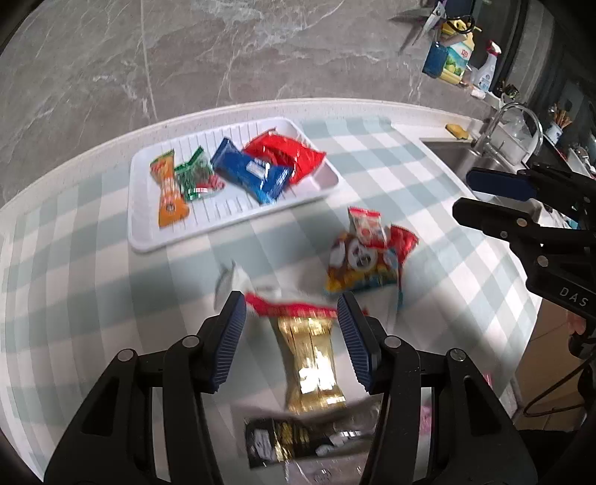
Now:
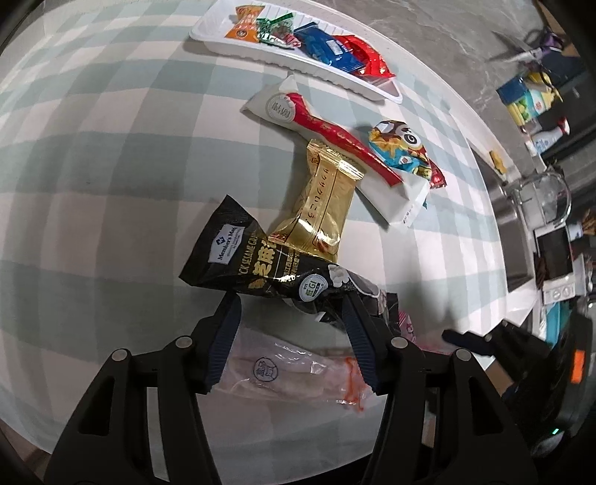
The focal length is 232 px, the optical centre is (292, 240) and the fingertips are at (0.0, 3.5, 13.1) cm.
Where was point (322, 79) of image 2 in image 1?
[264, 215]
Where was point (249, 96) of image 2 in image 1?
[214, 286]
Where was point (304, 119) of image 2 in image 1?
[266, 313]
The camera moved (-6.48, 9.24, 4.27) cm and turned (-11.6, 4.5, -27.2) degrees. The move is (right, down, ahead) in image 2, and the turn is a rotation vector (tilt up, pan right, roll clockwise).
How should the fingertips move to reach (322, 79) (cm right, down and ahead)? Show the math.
Match in image 1: (264, 215)
Lens distortion: too large to triangulate
Estimated depth ≈ 24.0 cm
Right of the camera ≈ 3.8 cm
Down from the camera ≈ -20.3 cm
Offset = (right, down, depth) - fingertips = (3.8, -20.3, 24.0) - (0.0, 3.5, 13.1) = (3.8, -23.8, 10.9) cm
Between the fingers? no
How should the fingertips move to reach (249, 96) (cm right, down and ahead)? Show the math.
Match in image 1: (214, 286)
Lens distortion: too large to triangulate
Estimated depth ≈ 18.5 cm
Right of the camera ≈ -4.0 cm
Down from the camera ≈ -13.6 cm
Offset = (right, down, depth) - fingertips = (-4.0, -13.6, 18.5) - (0.0, 3.5, 13.1) = (-4.0, -17.1, 5.4) cm
Between the fingers? no
